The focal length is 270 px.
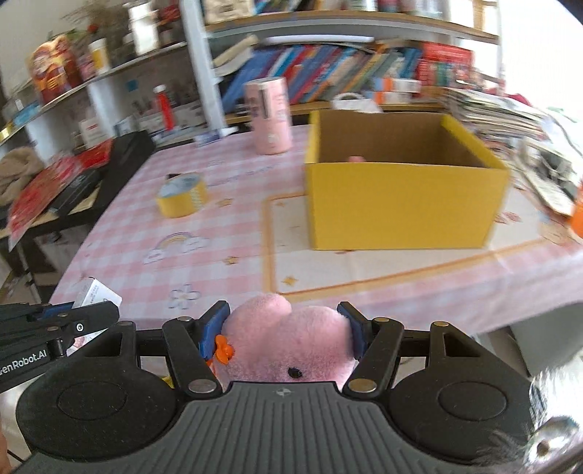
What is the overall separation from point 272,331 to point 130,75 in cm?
114.2

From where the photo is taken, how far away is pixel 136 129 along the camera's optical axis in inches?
33.88

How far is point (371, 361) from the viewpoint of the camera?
66 millimetres

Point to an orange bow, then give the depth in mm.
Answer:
(222,353), 106 mm

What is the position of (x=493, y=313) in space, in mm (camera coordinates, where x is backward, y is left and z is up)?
(-305, -317, -107)

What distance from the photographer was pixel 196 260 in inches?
13.77

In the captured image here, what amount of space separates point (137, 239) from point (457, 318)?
0.49 meters

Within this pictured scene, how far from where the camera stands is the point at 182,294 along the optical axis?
307 millimetres

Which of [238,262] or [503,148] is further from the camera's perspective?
[503,148]

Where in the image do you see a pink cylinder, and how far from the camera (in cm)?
[271,115], 50.9 cm

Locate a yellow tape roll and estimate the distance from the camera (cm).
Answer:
(181, 200), 41.5 cm

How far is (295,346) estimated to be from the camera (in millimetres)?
101

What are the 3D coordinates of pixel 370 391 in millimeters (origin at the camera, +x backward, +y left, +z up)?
(-54, -21, -34)

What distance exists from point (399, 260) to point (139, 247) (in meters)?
0.37

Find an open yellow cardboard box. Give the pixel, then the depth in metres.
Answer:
(400,204), 0.267 metres

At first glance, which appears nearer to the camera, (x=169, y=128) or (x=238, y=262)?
(x=238, y=262)

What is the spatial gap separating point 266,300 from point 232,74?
0.78 meters

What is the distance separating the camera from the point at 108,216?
48.4 centimetres

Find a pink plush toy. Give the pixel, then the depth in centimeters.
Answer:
(288, 346), 10.2 centimeters

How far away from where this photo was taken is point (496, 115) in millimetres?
469

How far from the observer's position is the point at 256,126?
53.5 cm

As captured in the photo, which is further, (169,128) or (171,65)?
(171,65)
